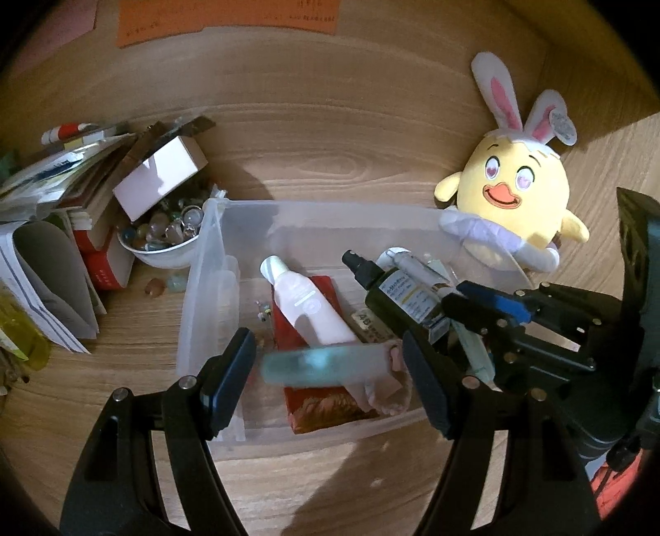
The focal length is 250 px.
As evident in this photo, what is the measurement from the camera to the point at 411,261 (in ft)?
0.690

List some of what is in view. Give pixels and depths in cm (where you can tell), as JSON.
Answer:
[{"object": "blurred light-blue tube", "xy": [325, 366]}, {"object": "dark spray bottle", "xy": [395, 297], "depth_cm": 18.3}, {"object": "small box", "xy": [161, 177], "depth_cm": 15.2}, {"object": "pink tube", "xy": [307, 305], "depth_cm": 18.1}, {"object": "red packet", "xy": [325, 396], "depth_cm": 13.4}, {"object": "clear plastic bin", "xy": [206, 288]}]

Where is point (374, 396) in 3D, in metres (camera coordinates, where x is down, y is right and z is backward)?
(0.073, 0.025, -0.127)

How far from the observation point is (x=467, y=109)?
247 millimetres

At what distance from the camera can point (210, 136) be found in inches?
8.09

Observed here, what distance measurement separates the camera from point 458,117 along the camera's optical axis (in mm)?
255

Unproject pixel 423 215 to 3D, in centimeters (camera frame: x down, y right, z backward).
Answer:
(-4.7, 8.5, -21.6)

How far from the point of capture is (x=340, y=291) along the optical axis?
0.224 meters

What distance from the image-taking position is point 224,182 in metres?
0.247

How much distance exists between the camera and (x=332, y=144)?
25.3cm

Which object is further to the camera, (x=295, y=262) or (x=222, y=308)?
(x=295, y=262)

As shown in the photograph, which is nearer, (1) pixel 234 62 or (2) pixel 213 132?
(1) pixel 234 62

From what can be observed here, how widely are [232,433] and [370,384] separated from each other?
0.093 m

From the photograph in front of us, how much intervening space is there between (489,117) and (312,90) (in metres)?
0.251

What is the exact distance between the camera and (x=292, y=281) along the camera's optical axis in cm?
19.4

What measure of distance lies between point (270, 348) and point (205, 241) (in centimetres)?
9.0

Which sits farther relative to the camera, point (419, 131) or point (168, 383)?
point (419, 131)

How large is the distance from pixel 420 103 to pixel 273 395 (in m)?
0.322
